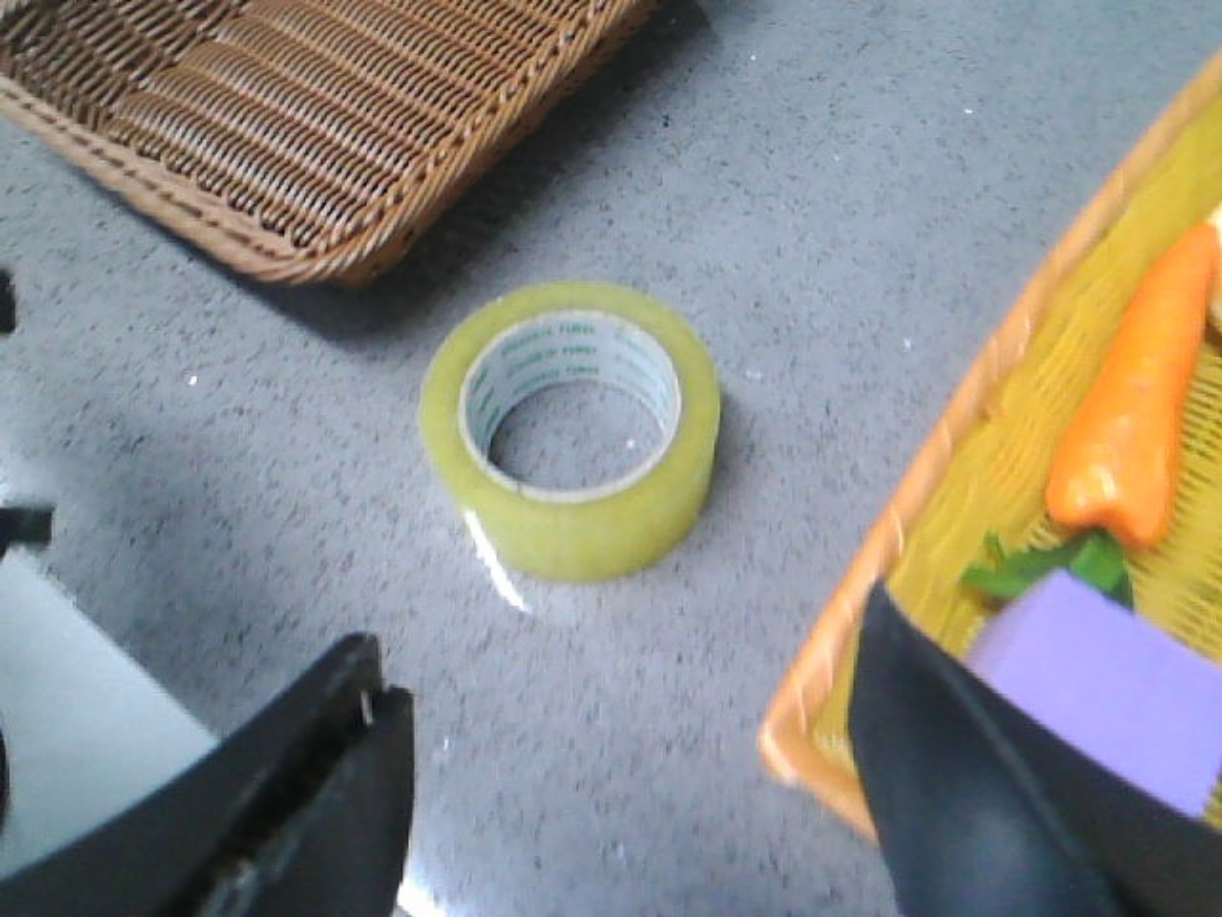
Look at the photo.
If this photo were mirrored horizontally, which would appear on the right, the purple sponge or the tape? Format: JSON
Answer:
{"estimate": "the tape"}
If you rotated this photo by 180 degrees, would the purple sponge be the lower of the two, compared with the tape? Format: JSON
Answer:
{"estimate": "no"}
If a zoomed-in crop is centered on the tape and I want it on the purple sponge instead, which way do I slide the crop, left or right? Format: JSON
Answer:
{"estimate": "right"}
Swinging the camera right or left: which one points it more at the brown basket @ column 294, row 134? Format: JSON
Answer:
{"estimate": "left"}
